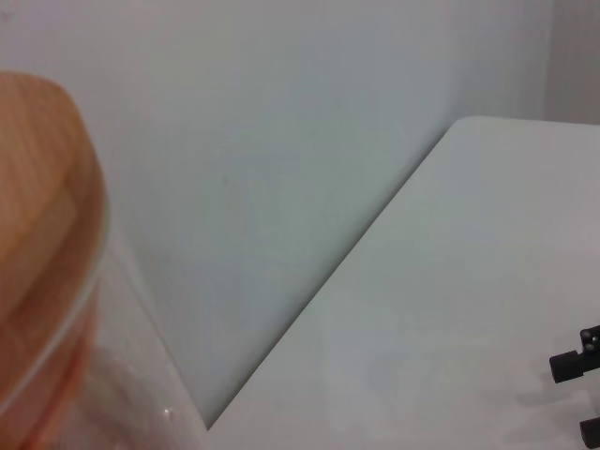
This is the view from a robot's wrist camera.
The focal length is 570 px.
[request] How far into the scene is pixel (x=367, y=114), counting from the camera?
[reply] 0.561 meters
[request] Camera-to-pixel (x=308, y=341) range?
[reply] 0.485 meters
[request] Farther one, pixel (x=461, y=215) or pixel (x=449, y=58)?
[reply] pixel (x=449, y=58)
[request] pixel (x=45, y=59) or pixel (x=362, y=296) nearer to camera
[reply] pixel (x=45, y=59)
